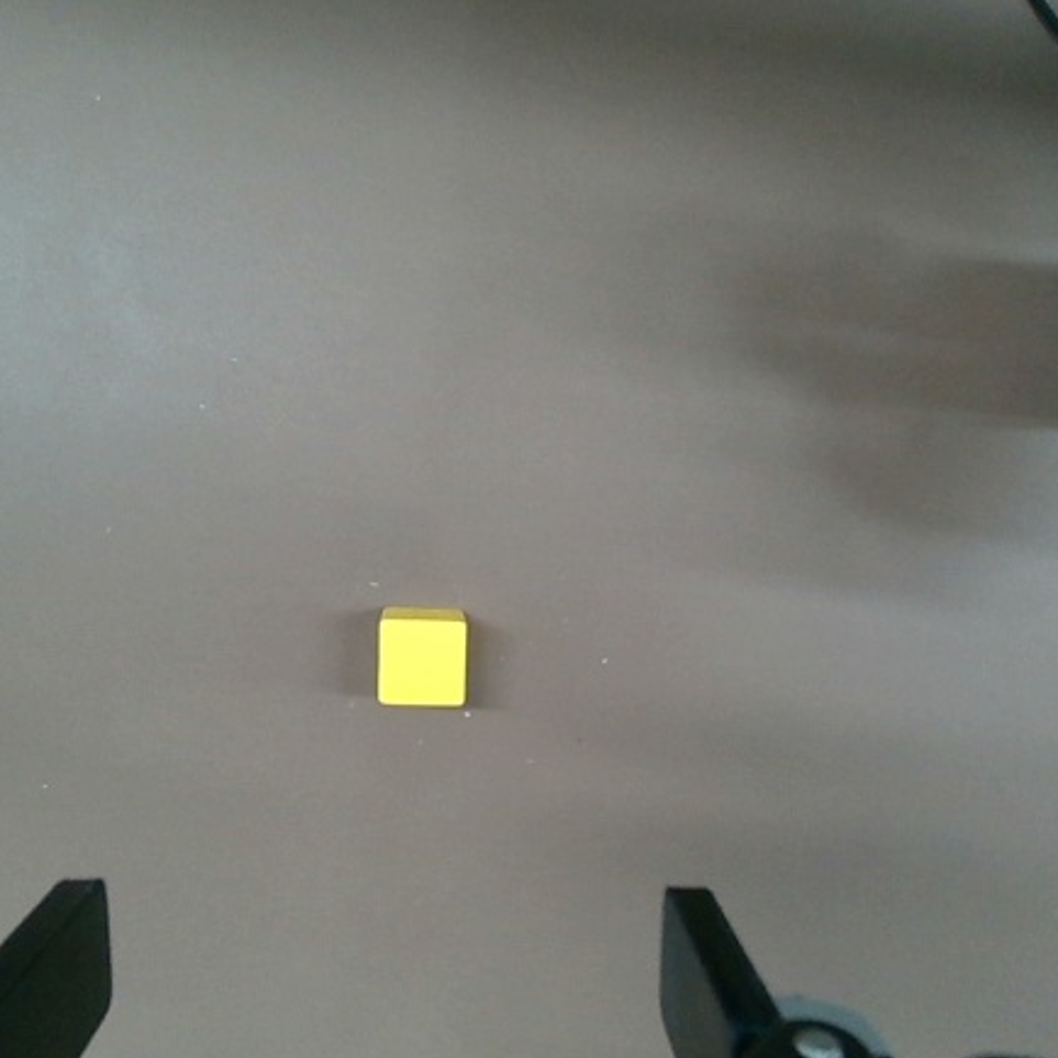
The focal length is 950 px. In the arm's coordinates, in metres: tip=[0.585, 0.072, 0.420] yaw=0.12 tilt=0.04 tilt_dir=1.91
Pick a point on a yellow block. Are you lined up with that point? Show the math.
Yellow block: pixel (420, 637)
Going straight down, the gripper lands at: (438, 623)
Error right in the image ~ -0.010 m
Error up in the image ~ -0.008 m
Image right, in the arm's axes = (cos(yaw), sin(yaw)) = (cos(0.12), sin(0.12)) = (0.993, 0.120)
Image up, in the arm's axes = (-sin(yaw), cos(yaw)) = (-0.120, 0.993)
Move = error right * image right + error up * image up = -0.010 * (0.993, 0.120) + (-0.008) * (-0.120, 0.993) = (-0.009, -0.009) m
Target = tip + move = (0.585, 0.072) + (-0.009, -0.009) = (0.576, 0.063) m
Distance to move = sqrt((-0.009)**2 + (-0.009)**2) = 0.013 m
Lined up (within 0.02 m)? 0.013 < 0.02, so yes
